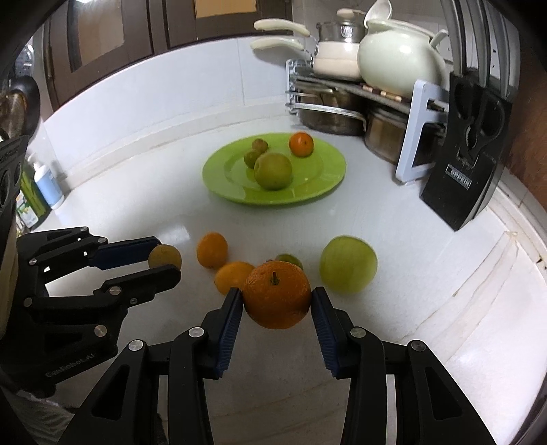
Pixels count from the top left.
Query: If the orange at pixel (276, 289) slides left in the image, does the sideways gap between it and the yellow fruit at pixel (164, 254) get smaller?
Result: yes
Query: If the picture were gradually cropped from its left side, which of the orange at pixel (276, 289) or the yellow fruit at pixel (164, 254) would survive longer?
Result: the orange
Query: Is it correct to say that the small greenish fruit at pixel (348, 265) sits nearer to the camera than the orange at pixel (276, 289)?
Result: no
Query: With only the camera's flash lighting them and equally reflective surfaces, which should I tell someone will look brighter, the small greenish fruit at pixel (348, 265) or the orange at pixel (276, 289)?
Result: the orange
